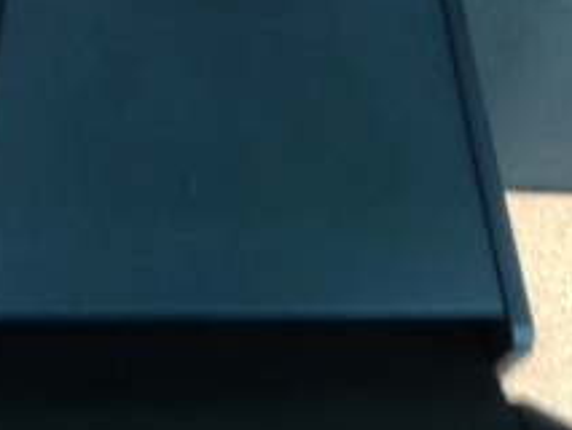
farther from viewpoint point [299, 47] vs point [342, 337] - point [299, 47]
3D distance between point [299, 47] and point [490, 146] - 5.1cm
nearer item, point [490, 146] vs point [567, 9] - point [490, 146]
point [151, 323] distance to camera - 16.0cm
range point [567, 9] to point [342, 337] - 28.2cm
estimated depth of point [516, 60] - 43.0cm
